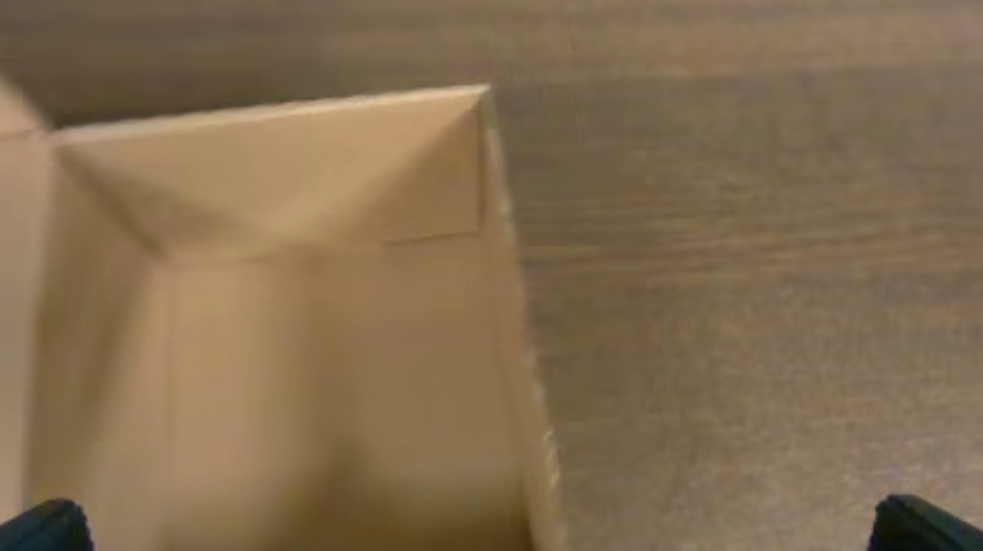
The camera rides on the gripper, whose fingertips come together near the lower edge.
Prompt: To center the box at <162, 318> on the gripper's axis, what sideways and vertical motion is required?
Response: 13.1 cm left, 8.8 cm down.

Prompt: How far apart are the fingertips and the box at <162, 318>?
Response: Approximately 25.4 cm.

